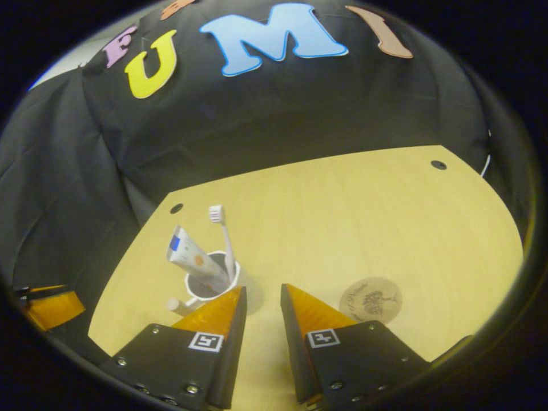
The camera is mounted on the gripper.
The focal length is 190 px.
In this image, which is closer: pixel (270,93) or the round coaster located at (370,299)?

round coaster located at (370,299)

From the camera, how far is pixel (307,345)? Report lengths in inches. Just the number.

2.4

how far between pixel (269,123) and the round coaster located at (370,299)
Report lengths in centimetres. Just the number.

51.7

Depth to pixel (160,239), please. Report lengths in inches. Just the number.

17.7

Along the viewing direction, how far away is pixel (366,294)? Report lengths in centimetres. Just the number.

19.0

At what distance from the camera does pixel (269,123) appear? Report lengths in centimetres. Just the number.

49.2

